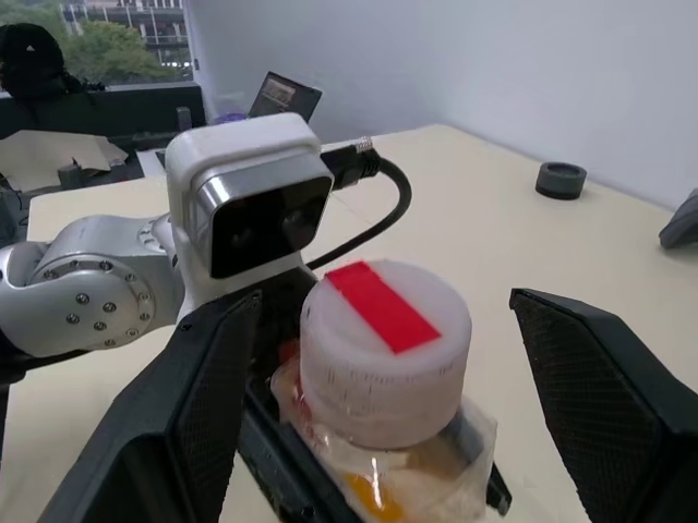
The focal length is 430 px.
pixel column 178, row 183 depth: 12 cm.
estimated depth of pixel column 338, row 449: 10 cm.
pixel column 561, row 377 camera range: 8 cm.
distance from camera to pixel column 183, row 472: 6 cm.
